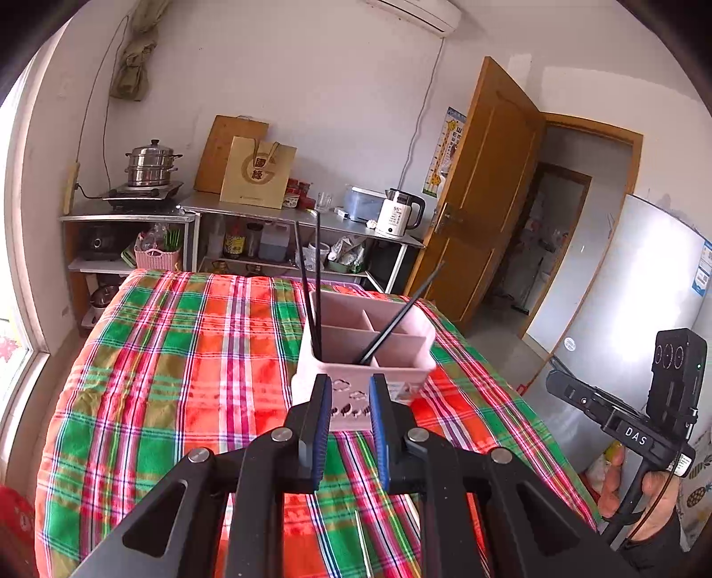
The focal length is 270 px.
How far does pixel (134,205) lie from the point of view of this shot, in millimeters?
The depth is 810 millimeters.
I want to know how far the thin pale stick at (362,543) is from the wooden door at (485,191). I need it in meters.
1.707 meters or so.
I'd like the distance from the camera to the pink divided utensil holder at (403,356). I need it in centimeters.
Looks like 34.0 centimeters.
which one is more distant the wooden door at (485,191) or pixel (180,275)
I think the wooden door at (485,191).
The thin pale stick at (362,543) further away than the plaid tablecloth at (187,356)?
No.
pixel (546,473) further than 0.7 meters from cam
No.
